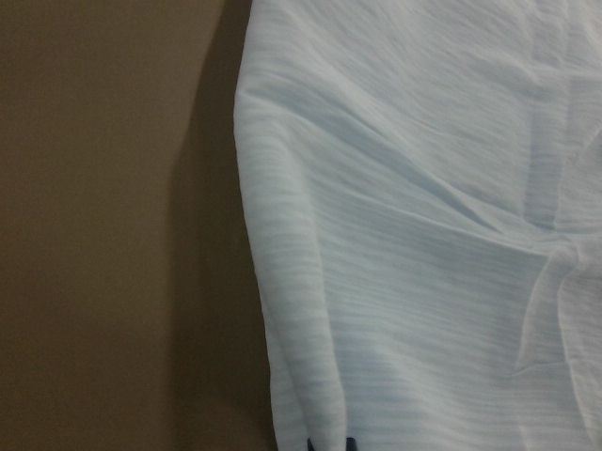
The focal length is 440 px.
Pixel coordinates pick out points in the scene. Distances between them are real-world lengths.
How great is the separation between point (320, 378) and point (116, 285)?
81mm

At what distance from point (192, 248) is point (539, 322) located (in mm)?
177

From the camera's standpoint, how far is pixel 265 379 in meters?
0.17

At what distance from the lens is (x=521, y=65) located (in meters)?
0.25

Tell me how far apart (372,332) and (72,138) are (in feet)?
0.47

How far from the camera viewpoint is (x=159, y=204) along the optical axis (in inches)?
6.69

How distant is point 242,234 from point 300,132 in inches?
2.01

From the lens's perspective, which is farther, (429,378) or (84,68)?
(429,378)

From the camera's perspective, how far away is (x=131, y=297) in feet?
0.53

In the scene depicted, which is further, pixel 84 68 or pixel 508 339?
pixel 508 339

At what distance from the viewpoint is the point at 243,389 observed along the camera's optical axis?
0.17 meters

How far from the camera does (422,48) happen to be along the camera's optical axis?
0.23 m

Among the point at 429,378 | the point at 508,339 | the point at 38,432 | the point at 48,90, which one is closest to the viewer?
the point at 38,432

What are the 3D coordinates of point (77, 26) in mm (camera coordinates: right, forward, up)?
(-88, 171, 79)

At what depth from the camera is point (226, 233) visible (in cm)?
17.7

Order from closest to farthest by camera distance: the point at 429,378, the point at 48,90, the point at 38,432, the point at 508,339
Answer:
the point at 38,432 → the point at 48,90 → the point at 429,378 → the point at 508,339

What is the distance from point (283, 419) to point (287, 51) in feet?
0.49

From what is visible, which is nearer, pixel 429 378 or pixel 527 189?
pixel 429 378

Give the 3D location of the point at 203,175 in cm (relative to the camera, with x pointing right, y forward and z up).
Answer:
(-4.0, 17.8, 2.2)

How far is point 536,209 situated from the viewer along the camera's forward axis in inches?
9.25

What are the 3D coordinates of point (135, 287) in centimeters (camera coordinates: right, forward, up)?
(-6.1, 16.1, -2.2)

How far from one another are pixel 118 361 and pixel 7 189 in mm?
72

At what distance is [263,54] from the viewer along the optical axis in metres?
0.19
